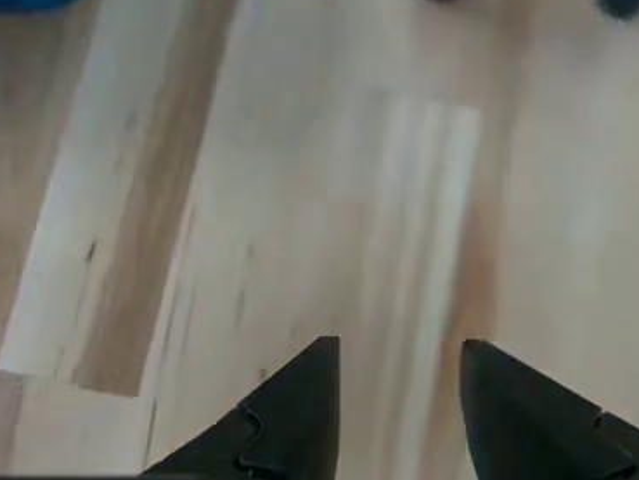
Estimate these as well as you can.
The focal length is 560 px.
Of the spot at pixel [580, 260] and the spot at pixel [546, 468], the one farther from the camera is the spot at pixel [580, 260].
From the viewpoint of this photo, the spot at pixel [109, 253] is 18.7 centimeters away.
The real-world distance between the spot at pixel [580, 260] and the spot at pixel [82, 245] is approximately 16.5 centimeters.
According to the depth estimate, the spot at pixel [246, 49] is 19.9 centimeters from the camera.
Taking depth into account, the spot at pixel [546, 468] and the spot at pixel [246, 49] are 17.0 centimeters apart.
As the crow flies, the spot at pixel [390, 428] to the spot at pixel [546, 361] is 5.6 centimeters.
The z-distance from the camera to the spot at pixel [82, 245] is 18.8 centimeters.
